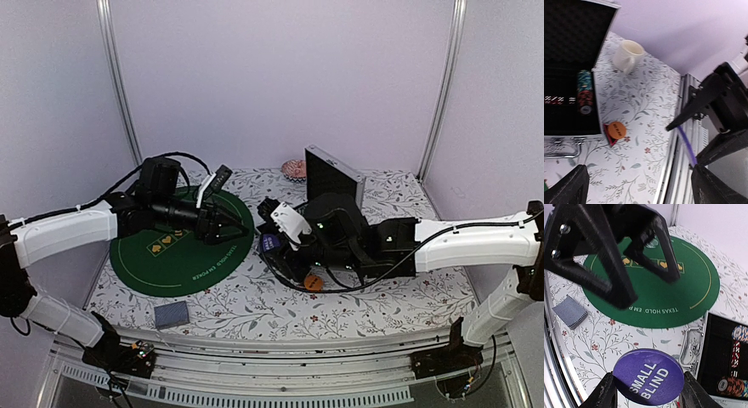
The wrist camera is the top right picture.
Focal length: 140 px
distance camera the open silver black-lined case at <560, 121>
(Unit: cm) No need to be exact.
About 30 centimeters
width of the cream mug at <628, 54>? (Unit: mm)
About 89 millimeters
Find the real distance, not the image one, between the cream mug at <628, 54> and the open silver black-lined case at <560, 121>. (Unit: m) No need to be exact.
About 0.30 meters
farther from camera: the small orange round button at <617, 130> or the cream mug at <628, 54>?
The cream mug
